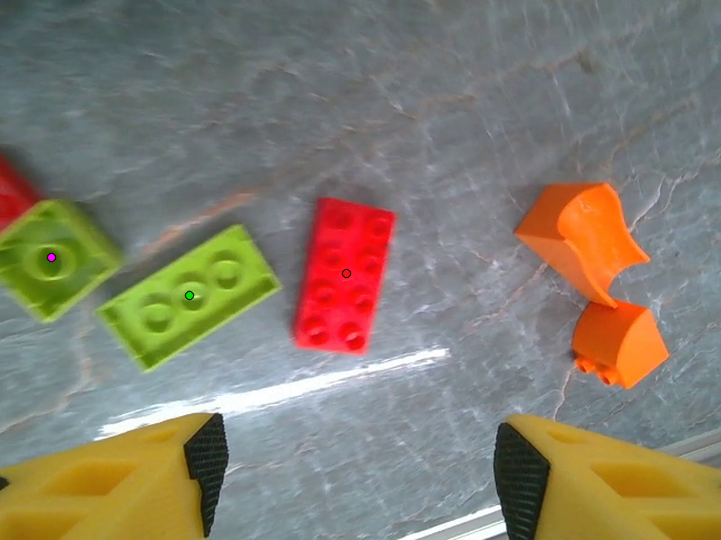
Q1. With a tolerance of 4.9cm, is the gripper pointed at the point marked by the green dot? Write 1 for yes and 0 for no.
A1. 0

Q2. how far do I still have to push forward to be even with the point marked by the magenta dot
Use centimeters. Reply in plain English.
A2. About 7.2cm.

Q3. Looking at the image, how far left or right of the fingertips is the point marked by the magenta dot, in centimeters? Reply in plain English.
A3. That's 11.0cm left.

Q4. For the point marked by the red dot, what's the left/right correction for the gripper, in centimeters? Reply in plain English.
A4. My estimate is 0.6cm left.

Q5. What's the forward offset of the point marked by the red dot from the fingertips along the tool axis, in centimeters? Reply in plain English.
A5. Still 9.7cm.

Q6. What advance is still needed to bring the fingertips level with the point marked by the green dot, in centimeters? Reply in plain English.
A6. 8.7cm along the approach axis.

